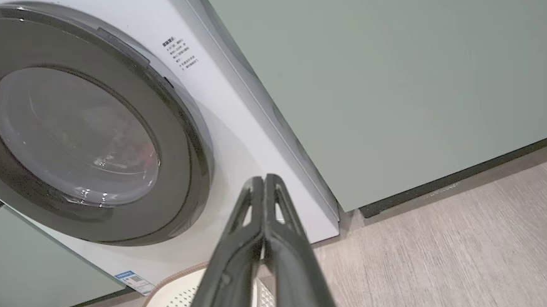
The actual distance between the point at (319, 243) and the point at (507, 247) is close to 355 mm.
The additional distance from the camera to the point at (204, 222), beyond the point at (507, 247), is 138 mm.
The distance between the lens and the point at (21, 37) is 389 mm.
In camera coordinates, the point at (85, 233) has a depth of 647 mm.
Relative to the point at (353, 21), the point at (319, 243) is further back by 320 mm.
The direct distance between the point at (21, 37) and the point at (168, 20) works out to 209 mm.
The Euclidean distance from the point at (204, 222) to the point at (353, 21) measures 488 mm.
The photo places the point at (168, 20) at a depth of 395 mm.
